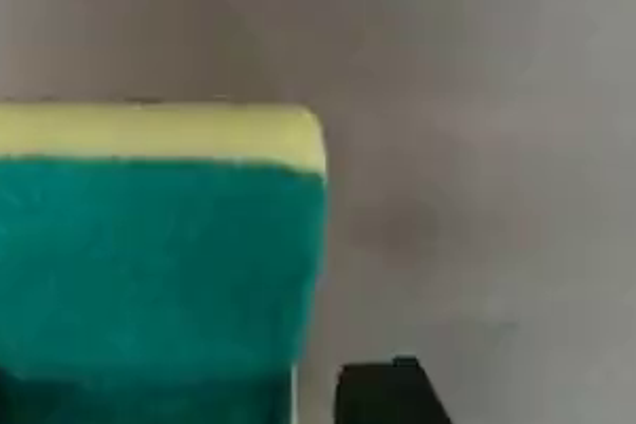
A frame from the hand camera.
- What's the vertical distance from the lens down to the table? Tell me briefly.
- The camera is at 154 mm.
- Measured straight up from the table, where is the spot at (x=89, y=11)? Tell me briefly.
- Its height is 0 mm.
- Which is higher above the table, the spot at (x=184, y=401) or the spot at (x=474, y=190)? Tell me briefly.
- It's the spot at (x=184, y=401).
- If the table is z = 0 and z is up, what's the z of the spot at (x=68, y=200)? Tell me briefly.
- It's 31 mm up.
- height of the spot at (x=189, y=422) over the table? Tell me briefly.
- Its height is 28 mm.
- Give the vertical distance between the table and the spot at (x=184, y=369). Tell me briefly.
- It's 30 mm up.
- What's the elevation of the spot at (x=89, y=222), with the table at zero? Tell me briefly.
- Its height is 31 mm.
